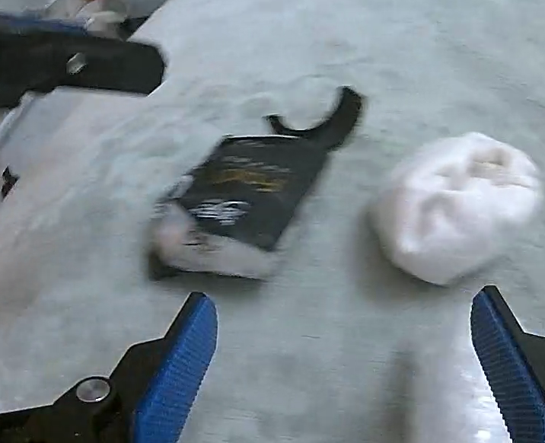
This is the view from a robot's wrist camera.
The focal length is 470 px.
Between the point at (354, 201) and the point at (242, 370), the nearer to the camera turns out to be the point at (242, 370).
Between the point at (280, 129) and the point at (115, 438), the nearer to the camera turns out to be the point at (115, 438).
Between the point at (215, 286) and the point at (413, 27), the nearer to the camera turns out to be the point at (215, 286).
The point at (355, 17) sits 341 millimetres from the camera.
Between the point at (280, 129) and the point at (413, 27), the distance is 176 millimetres.
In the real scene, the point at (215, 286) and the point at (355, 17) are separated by 259 millimetres, point to point.
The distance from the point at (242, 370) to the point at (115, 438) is 92 millimetres.
